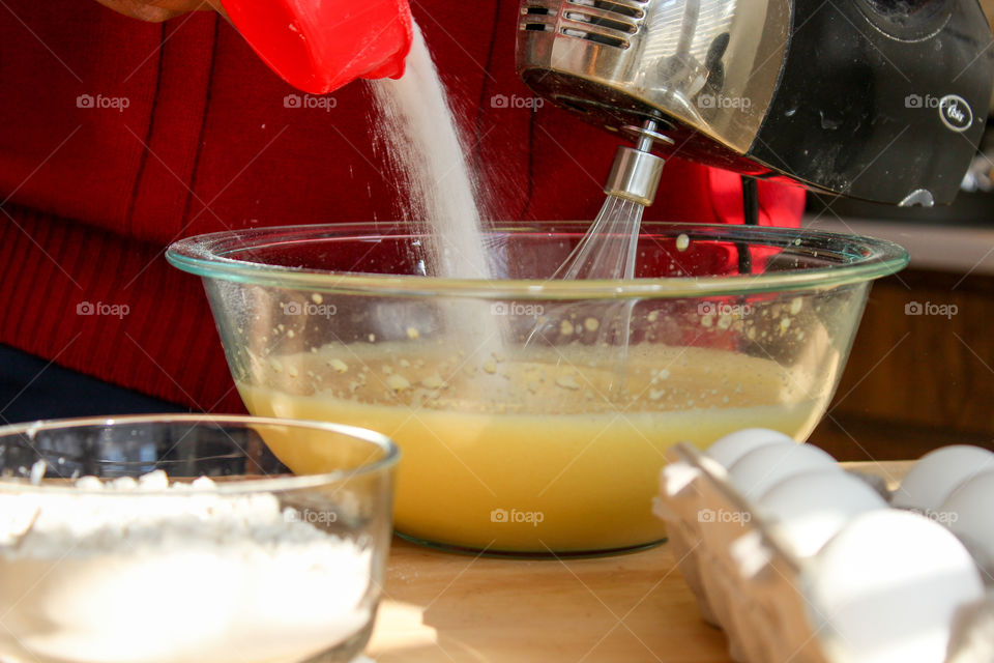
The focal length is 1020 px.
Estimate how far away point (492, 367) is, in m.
0.468
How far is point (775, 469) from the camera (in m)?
0.364
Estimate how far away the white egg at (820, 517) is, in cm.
32.9
